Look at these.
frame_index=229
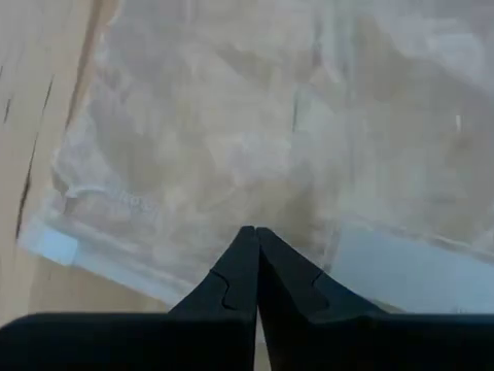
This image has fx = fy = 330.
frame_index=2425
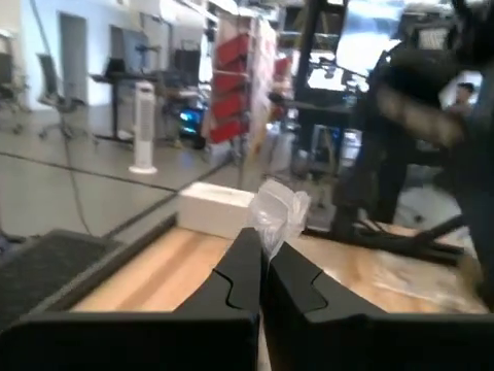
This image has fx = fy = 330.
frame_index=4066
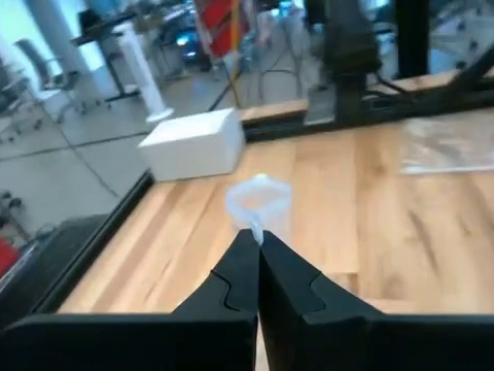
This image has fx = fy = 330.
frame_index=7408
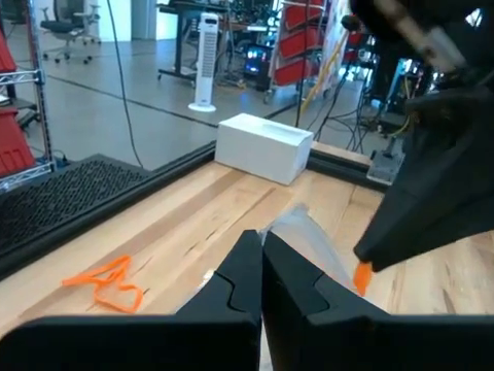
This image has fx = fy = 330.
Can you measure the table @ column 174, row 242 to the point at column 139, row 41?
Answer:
around 216.3 inches
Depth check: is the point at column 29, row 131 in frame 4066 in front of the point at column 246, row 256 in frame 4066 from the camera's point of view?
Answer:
no
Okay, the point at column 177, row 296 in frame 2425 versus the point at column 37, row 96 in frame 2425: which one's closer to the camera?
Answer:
the point at column 177, row 296 in frame 2425
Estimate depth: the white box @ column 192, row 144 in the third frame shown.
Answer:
around 21.9 inches
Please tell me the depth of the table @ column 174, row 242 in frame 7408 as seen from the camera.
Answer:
around 16.8 inches
